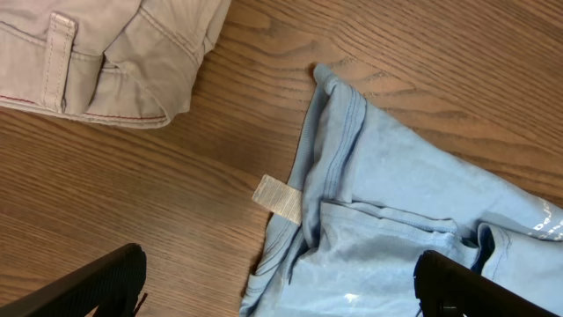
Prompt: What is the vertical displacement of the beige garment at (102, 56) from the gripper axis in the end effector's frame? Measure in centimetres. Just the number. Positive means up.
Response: 5.3

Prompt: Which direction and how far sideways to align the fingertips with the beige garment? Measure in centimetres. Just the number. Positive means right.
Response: -10.6

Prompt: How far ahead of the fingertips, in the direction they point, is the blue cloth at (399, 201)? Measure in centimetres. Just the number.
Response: 13.7

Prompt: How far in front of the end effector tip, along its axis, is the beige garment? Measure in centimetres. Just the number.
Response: 10.6

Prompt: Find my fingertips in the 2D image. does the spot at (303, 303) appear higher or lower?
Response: lower

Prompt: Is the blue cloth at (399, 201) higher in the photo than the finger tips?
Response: yes

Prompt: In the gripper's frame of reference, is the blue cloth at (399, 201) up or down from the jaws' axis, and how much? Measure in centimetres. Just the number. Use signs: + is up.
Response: -7.0

